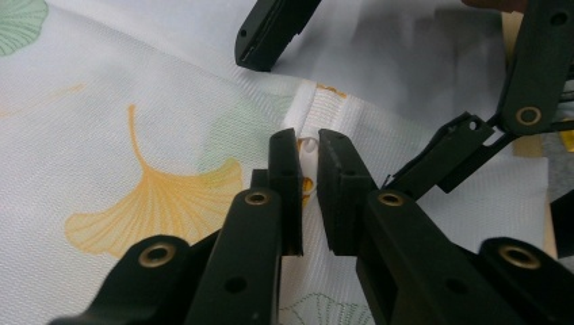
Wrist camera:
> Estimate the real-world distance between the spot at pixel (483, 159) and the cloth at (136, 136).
11.9 cm
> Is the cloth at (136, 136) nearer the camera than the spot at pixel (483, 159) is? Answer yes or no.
No
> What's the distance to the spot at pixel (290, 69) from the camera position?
13.8 cm
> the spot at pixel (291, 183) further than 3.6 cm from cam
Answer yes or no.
Yes
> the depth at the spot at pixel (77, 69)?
12.0 cm
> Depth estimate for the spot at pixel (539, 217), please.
11.0 cm
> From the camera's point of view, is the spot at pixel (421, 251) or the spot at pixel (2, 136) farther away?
The spot at pixel (2, 136)
